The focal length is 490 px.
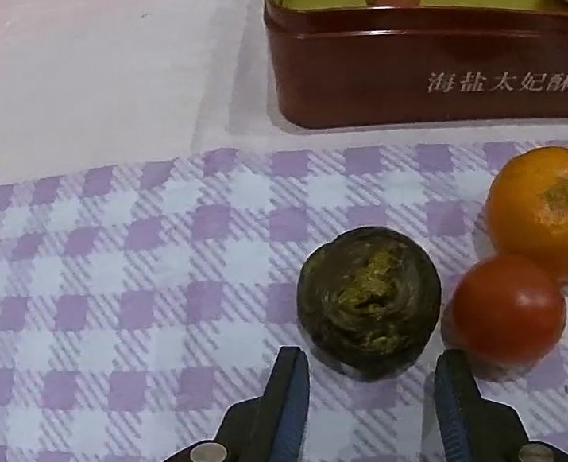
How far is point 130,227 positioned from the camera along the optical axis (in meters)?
0.166

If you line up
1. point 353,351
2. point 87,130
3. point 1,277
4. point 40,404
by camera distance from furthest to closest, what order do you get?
point 87,130 → point 1,277 → point 40,404 → point 353,351

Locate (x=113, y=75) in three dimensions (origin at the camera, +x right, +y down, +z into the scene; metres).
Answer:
(-0.082, -0.071, 0.211)

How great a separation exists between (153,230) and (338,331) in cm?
7.8

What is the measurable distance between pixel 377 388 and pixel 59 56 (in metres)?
0.223

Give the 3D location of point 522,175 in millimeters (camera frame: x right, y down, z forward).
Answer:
(66, -16, 124)

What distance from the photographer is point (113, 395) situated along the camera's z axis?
13.8 cm

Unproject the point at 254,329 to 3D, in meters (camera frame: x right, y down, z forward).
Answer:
(-0.009, 0.029, 0.142)

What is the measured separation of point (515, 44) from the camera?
139mm

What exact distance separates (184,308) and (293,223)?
0.145ft

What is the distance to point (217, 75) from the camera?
0.200m

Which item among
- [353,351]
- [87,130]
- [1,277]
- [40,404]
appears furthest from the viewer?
[87,130]

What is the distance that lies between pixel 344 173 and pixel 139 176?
7.6cm

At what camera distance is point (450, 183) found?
0.159 meters

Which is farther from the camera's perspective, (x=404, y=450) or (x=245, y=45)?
(x=245, y=45)

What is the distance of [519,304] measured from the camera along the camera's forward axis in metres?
0.108

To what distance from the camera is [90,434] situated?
5.22 inches

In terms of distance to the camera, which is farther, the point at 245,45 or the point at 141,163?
the point at 245,45

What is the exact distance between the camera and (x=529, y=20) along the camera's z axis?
12.9 centimetres

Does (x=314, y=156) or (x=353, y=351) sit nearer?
(x=353, y=351)

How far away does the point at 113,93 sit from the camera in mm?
204

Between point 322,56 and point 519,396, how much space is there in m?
0.120

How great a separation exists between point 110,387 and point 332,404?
2.70 inches
